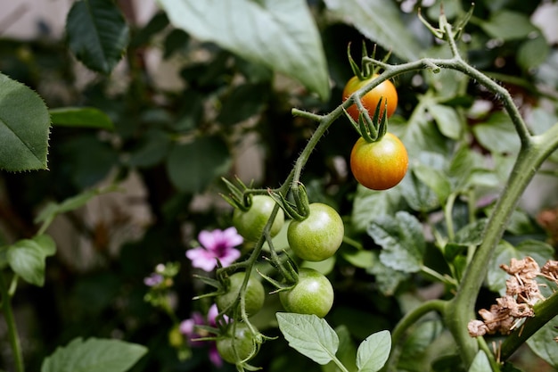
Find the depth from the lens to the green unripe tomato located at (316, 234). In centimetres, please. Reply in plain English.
In camera coordinates, the green unripe tomato located at (316, 234) has a depth of 33.7 cm.
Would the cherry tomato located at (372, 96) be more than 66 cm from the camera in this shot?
No
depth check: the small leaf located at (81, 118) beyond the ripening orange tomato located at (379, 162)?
Yes
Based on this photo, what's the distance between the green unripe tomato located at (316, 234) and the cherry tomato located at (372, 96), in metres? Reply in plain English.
The direct distance between the green unripe tomato located at (316, 234) and the cherry tomato located at (372, 96) works out to 0.076 m.
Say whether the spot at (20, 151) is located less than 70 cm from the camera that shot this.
Yes
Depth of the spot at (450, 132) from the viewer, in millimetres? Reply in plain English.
The estimated depth of the spot at (450, 132) from the camera is 503 mm.
